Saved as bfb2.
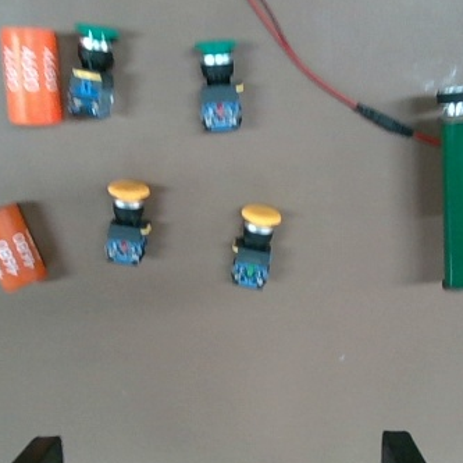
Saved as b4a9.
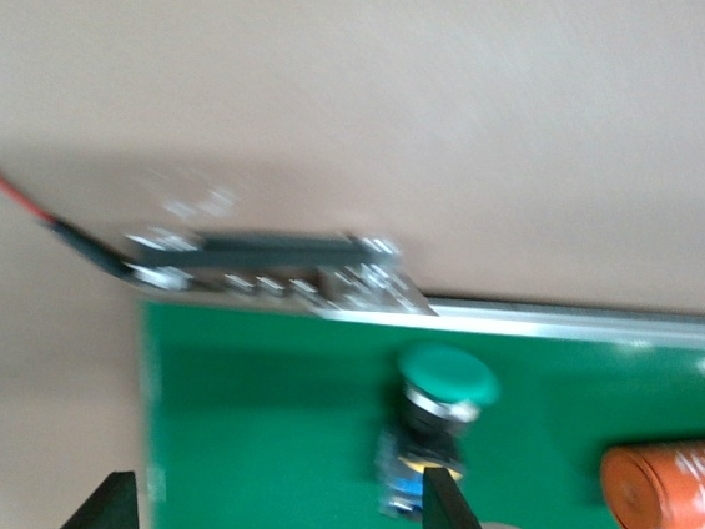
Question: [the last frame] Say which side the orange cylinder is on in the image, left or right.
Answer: right

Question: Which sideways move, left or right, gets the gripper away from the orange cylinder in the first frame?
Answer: right

